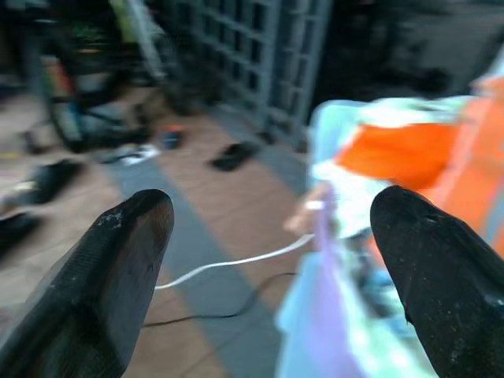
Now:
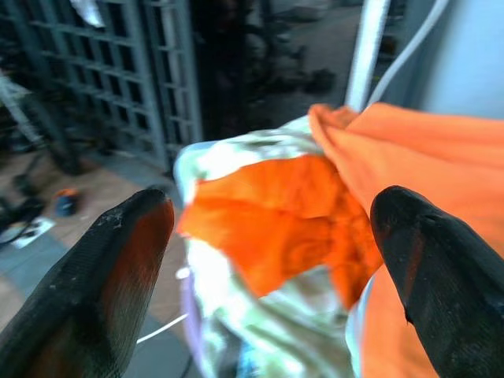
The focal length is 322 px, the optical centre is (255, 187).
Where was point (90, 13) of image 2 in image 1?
out of view
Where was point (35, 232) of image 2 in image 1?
[141, 155]
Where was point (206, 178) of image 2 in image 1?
[370, 124]
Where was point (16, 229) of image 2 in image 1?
[128, 148]
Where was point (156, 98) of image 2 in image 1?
[274, 60]
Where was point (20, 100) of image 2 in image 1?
[155, 39]
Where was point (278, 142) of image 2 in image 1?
[443, 111]
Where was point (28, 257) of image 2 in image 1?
[134, 174]
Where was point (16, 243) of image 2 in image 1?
[126, 160]
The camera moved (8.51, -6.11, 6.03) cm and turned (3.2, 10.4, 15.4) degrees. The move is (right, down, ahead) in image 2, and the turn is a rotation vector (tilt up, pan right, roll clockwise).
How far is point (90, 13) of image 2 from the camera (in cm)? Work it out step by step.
Same point in image 1: out of view, so can't triangulate
Depth by eye ≈ 110.0 cm
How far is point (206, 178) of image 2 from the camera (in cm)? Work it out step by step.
Same point in image 1: (370, 124)
Lens distortion: small
Without the rotation = (370, 124) rotated by (-3.2, -10.4, -15.4) degrees = (290, 125)
Disparity in x = 290 - 206 = 84 px
Pixels from centre = 290 - 255 = 35 px
Depth = (focal length × move right - pixels from centre × move ahead) / disparity = (322 × 8.51 - 35 × 6.03) / 84 = (2740.22 - 211.05) / 84 = 2529.17 / 84 = 30.1 cm
